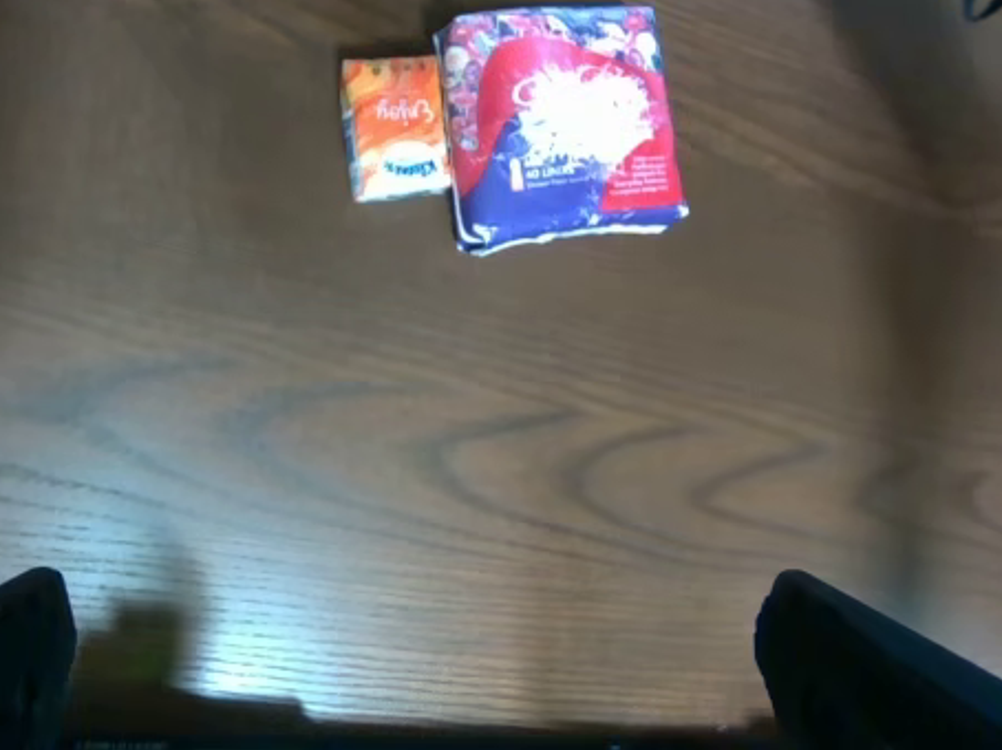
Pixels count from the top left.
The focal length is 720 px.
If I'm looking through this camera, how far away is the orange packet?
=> About 389 mm.
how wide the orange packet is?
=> About 54 mm.
